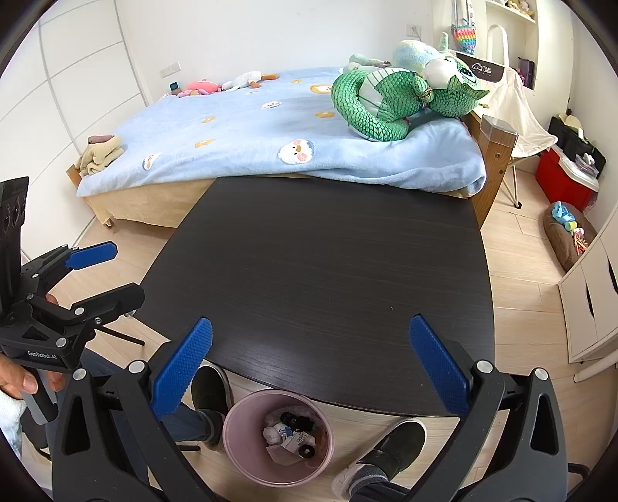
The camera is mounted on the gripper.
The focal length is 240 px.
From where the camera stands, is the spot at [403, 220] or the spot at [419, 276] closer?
spot at [419, 276]
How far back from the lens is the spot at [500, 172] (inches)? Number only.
13.4
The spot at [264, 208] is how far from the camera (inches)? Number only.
17.7
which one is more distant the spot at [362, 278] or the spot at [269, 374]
spot at [362, 278]
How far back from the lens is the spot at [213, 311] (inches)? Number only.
12.6
